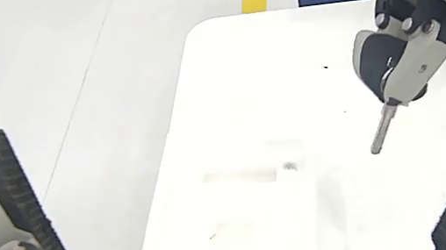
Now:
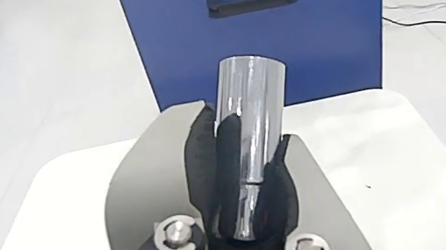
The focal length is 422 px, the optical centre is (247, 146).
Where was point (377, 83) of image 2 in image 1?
out of view
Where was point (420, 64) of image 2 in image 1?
out of view
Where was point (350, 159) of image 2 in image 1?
out of view
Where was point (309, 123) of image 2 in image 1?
out of view
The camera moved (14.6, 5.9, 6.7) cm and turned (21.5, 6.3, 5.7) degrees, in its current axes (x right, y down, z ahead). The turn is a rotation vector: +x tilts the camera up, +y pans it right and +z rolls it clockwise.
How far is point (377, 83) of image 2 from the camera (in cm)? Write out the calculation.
Match in image 1: out of view, so can't triangulate
Estimated depth: about 74.6 cm
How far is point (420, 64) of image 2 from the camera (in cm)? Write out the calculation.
Match in image 1: out of view, so can't triangulate
Estimated depth: about 190.4 cm
